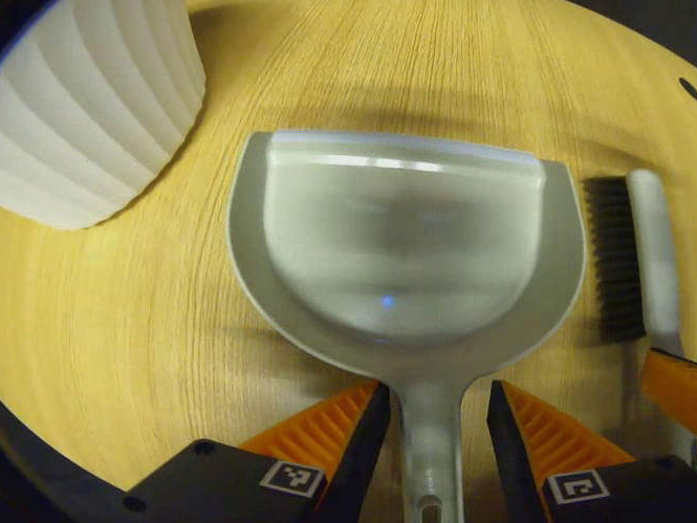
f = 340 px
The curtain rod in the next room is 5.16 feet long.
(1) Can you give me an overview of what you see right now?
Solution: I see a round table with a light wood-grain surface, with a grey dustpan in the middle and its handle pointing toward me. A brush with dark bristles lies to the right, and a white ridged container is at the upper left. Orange and black gripper fingers reach in from the bottom and right edges.
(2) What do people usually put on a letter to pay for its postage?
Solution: A stamp
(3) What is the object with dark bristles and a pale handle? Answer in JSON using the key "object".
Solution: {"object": "brush"}
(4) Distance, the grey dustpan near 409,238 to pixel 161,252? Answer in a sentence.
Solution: Between the grey dustpan near 409,238 and pixel 161,252, the distance is 156 millimetres.
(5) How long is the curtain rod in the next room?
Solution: 5.16 feet
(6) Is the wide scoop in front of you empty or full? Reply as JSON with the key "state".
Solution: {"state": "empty"}
